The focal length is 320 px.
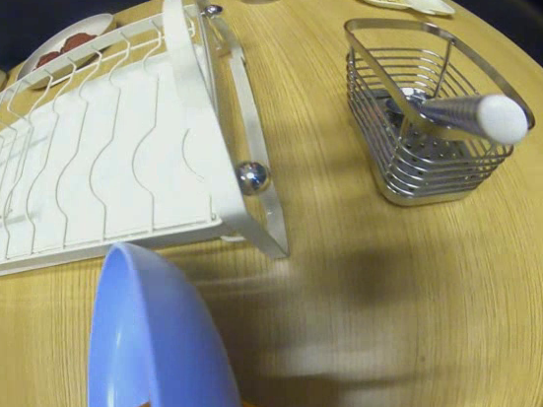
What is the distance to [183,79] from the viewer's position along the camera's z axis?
11.8cm

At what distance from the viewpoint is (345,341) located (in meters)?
0.17

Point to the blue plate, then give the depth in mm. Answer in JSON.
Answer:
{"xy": [166, 372], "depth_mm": 68}

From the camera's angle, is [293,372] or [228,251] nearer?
[293,372]

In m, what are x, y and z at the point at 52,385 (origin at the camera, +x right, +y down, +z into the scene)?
(-0.179, 0.170, 0.181)

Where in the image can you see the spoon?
[471,116]

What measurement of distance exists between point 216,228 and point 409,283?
125 millimetres

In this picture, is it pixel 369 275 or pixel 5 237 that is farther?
pixel 5 237

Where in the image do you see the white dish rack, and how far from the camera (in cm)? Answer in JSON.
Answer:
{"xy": [82, 164], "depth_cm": 26.2}

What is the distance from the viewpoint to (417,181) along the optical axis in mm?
172

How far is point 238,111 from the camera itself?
254mm

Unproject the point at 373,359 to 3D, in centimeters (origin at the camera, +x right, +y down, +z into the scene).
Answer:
(6.8, 10.0, 16.7)

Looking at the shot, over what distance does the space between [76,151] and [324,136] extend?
8.77 inches

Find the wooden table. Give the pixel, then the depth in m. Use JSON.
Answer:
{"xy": [437, 302], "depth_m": 0.176}

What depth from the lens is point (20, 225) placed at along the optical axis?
251mm

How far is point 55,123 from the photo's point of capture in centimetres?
29.5

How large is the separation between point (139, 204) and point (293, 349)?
0.533 ft

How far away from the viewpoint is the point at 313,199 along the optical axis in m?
0.22

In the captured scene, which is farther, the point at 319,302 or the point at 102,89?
the point at 102,89

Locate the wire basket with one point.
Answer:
[422,154]

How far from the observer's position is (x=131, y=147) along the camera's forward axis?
10.10 inches

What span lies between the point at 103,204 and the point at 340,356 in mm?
216
